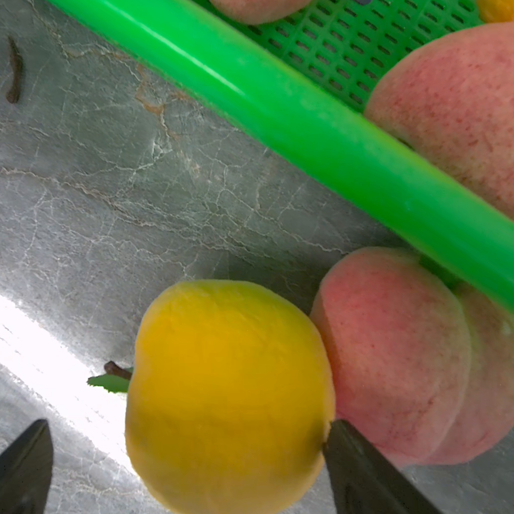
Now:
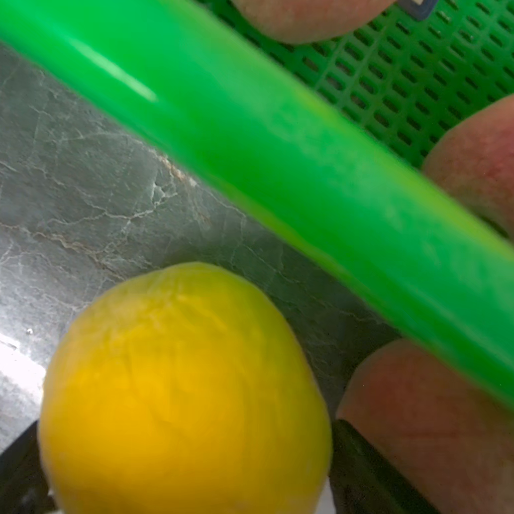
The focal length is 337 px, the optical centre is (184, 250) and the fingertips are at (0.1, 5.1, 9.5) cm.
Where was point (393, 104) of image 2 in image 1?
[345, 71]
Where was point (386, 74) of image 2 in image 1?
[337, 48]
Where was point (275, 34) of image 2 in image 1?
[236, 16]
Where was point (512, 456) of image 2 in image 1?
[426, 299]
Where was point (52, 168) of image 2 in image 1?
[75, 133]
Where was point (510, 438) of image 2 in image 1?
[424, 288]
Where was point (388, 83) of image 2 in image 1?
[339, 55]
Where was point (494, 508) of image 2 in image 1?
[417, 337]
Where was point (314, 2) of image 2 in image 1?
out of view
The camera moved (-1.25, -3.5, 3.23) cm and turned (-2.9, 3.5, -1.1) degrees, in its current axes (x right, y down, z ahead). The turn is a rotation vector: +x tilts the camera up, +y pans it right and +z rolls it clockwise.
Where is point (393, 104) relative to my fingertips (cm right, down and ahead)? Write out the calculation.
Match in image 1: (345, 71)
Lens distortion: small
Corrected for the turn = (345, 71) rotated by (2.9, -3.5, 1.1) degrees = (328, 57)
Disparity in x = 328 - 393 = -65 px
Pixels from centre = 328 - 184 = 144 px
Depth = (focal length · move right - pixels from centre · move ahead) / disparity = (337 · (-1.25) - 144 · 3.23) / (-65) = (-421.25 - 465.12) / (-65) = -886.37 / (-65) = 13.6 cm
Right of the camera ≈ 8.5 cm
Down from the camera ≈ -5.5 cm
Offset = (right, down, depth) - fingertips = (8.5, -5.5, 13.6) - (0.1, 5.1, 9.5) = (8.4, -10.6, 4.1) cm
If I closed now, would that point be between the fingertips? no
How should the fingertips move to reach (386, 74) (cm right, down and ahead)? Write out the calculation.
Match in image 1: (337, 48)
Lens distortion: small
Corrected for the turn = (337, 48) rotated by (2.9, -3.5, 1.1) degrees = (321, 33)
Disparity in x = 321 - 386 = -65 px
Pixels from centre = 321 - 184 = 137 px
Depth = (focal length · move right - pixels from centre · move ahead) / disparity = (337 · (-1.25) - 137 · 3.23) / (-65) = (-421.25 - 442.51) / (-65) = -863.76 / (-65) = 13.3 cm
Right of the camera ≈ 8.0 cm
Down from the camera ≈ -6.5 cm
Offset = (right, down, depth) - fingertips = (8.0, -6.5, 13.3) - (0.1, 5.1, 9.5) = (7.9, -11.6, 3.8) cm
If I closed now, would that point be between the fingertips? no
